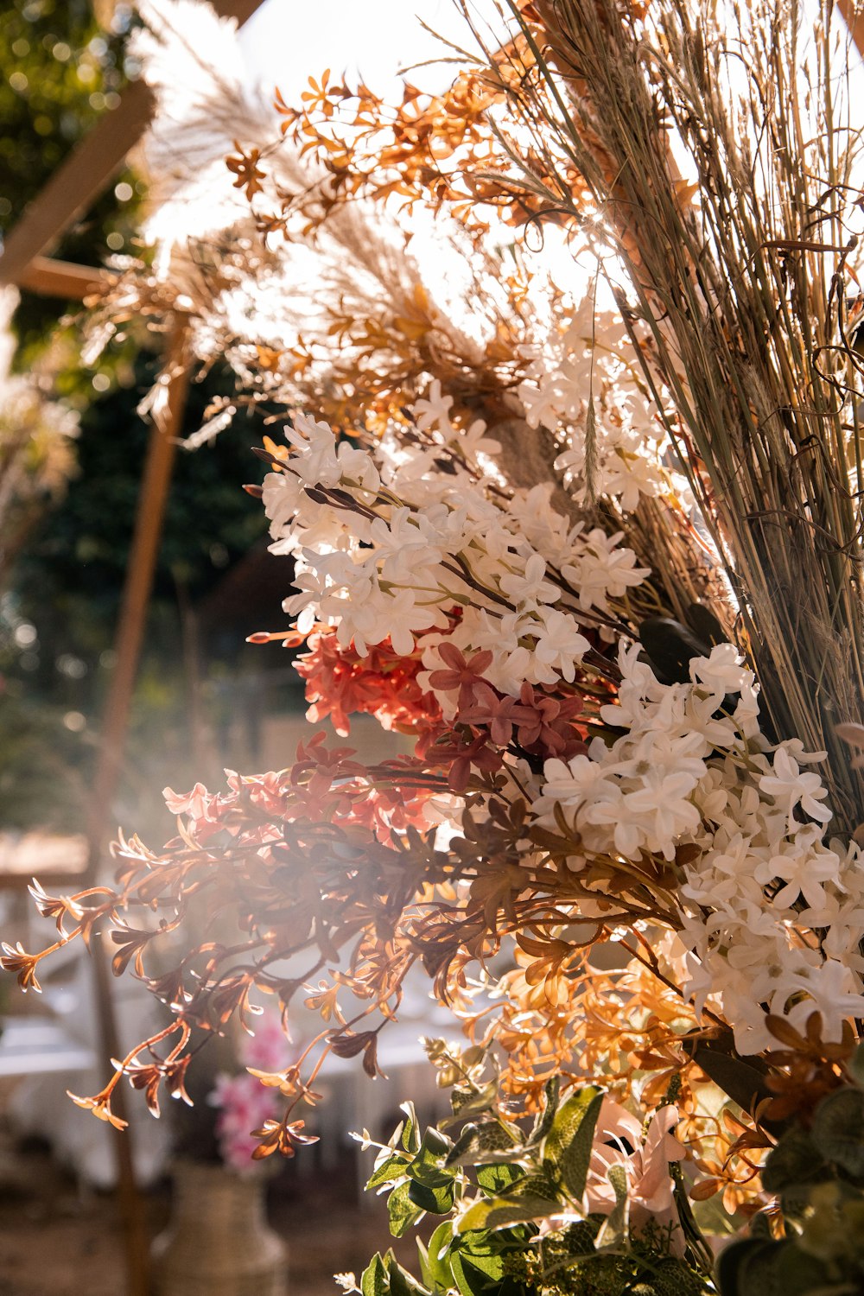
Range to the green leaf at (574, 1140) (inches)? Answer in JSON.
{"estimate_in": 30.9}
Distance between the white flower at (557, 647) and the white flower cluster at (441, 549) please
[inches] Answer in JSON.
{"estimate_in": 2.9}
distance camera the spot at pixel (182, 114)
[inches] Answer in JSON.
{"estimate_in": 46.2}
